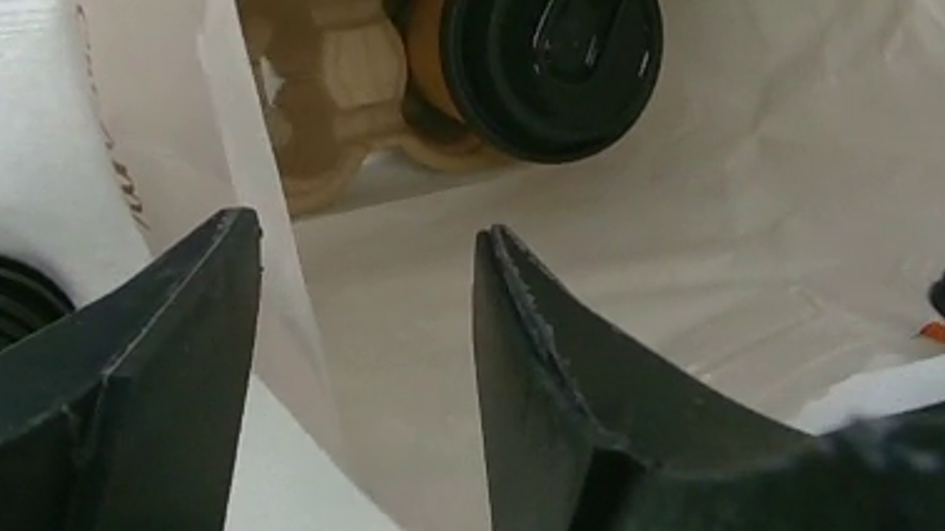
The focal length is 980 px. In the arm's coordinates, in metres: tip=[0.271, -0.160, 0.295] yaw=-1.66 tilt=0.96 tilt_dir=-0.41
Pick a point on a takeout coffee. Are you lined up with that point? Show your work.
Takeout coffee: pixel (537, 38)
Where the gripper would land if it went straight down: (123, 169)
Gap right in the image ≈ 0.124 m
Gap up in the image ≈ 0.048 m
Image right, in the arm's axes = (cos(yaw), sin(yaw)) = (cos(-1.66), sin(-1.66)) = (-0.089, -0.996)
Image up, in the arm's axes = (-sin(yaw), cos(yaw)) = (0.996, -0.089)
Move = gap right × image right + gap up × image up = 0.124 × (-0.089, -0.996) + 0.048 × (0.996, -0.089) = (0.037, -0.128) m
Target = tip + move = (0.271, -0.160) + (0.037, -0.128) = (0.308, -0.288) m
Length of the move = √(0.037² + (-0.128)²) = 0.133 m
Lined up (within 0.02 m)? 0.133 ≥ 0.02, so no
